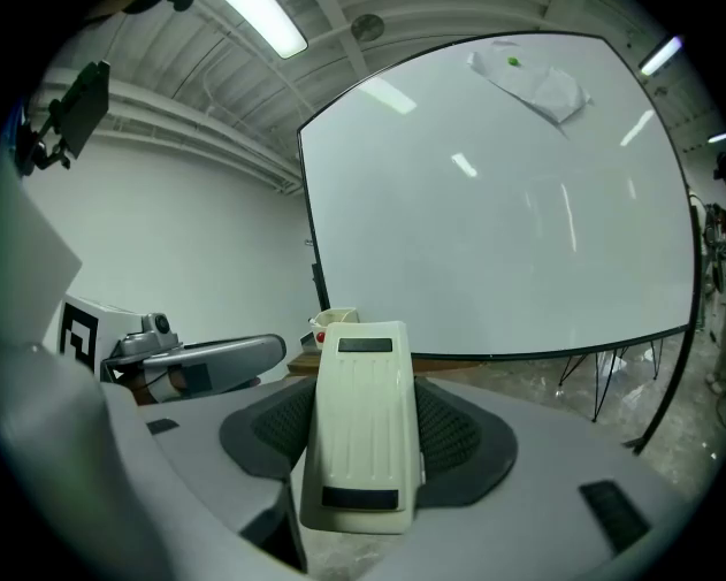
Question: Camera distance of the step stool at (x=361, y=400)? Don't use digits.
Answer: three inches

Question: Estimate, in the real 3D scene, the distance from the step stool at (x=361, y=400) to the whiteboard at (x=493, y=216). Don't use digits.
Answer: sixteen inches

Question: I want the one farther from the camera, the whiteboard at (x=493, y=216) or pixel (x=333, y=412).
Answer: the whiteboard at (x=493, y=216)

Question: Is pixel (x=394, y=287) in excess of 36 inches from the lens? True or false?
Answer: false

Question: Need depth of pixel (x=287, y=173) from the camera. Don't use digits.
Answer: seventy-seven inches

Question: which is nearer, pixel (x=285, y=319) or pixel (x=386, y=262)
Answer: pixel (x=386, y=262)

